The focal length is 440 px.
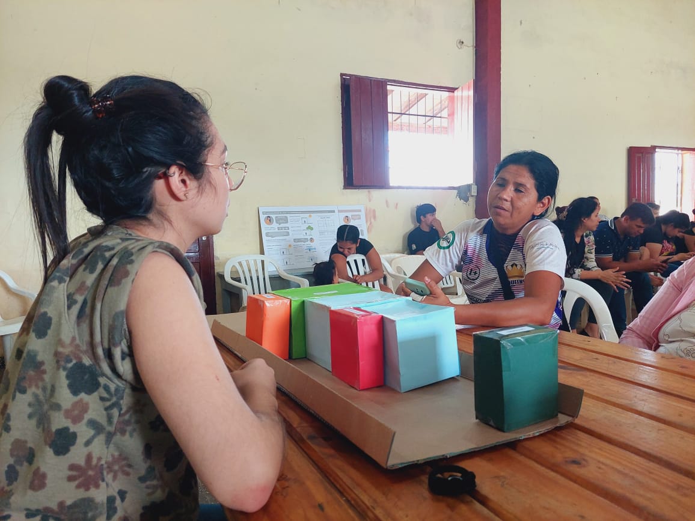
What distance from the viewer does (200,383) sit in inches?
19.6

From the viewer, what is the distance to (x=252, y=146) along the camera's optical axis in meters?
3.90

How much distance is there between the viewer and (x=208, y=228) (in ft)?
2.47

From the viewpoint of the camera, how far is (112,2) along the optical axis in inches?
134

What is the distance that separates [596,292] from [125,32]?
12.2 feet

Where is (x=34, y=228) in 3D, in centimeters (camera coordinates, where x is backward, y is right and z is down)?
(-66, -46, -5)

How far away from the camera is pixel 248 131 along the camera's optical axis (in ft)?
12.7

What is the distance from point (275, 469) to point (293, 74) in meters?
4.00

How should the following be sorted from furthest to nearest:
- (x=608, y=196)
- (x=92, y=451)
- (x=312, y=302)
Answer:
(x=608, y=196)
(x=312, y=302)
(x=92, y=451)

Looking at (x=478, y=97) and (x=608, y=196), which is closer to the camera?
(x=478, y=97)

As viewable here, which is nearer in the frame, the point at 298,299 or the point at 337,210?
the point at 298,299

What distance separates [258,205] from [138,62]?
145 cm

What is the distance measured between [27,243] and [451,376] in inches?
139

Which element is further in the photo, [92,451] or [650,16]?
[650,16]

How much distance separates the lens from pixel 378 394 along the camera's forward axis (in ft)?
2.57

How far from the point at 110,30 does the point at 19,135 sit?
105 cm

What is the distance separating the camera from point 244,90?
3.85m

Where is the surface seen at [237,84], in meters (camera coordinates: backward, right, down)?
(-3.82, -0.95, -1.52)

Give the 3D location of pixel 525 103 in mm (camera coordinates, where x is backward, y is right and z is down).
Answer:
(-5000, 2008, -1775)

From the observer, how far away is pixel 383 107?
4223mm

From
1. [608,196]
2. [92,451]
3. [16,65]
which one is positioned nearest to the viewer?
[92,451]

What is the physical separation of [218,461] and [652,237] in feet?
14.5

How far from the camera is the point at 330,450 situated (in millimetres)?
624
